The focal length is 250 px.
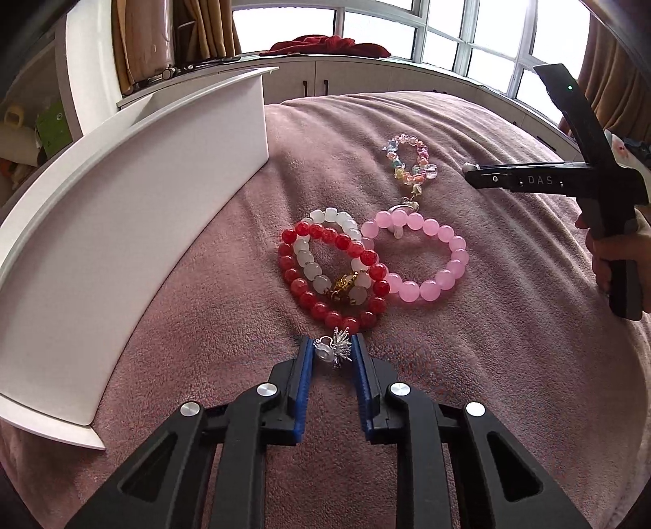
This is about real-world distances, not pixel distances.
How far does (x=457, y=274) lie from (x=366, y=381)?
0.09 m

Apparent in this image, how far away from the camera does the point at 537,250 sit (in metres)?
0.15

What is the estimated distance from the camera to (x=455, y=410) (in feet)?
0.23

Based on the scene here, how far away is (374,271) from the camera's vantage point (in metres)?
0.14

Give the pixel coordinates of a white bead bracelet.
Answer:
(313, 265)

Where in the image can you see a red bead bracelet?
[325, 309]

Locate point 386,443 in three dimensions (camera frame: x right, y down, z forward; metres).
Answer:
(0.019, 0.052, 0.067)

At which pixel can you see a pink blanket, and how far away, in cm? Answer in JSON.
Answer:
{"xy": [508, 325], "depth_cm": 11.7}

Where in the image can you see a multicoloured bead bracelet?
(409, 162)

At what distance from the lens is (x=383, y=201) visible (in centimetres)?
18.8

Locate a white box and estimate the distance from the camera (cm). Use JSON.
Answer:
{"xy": [134, 212], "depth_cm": 10.0}

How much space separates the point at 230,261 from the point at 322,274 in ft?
0.19

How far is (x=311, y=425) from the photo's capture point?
0.308 feet

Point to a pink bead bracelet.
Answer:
(441, 260)

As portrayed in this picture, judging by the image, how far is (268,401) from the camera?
7.2 centimetres

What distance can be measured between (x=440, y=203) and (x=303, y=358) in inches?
6.40

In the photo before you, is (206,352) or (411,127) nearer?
(206,352)

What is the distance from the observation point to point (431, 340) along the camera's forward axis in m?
0.12

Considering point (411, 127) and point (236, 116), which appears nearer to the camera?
point (236, 116)

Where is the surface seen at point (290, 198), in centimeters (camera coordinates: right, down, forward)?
(-3.0, -6.6, 19.0)

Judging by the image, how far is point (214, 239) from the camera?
163 millimetres

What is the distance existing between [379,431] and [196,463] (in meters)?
0.06

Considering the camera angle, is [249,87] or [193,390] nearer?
[193,390]
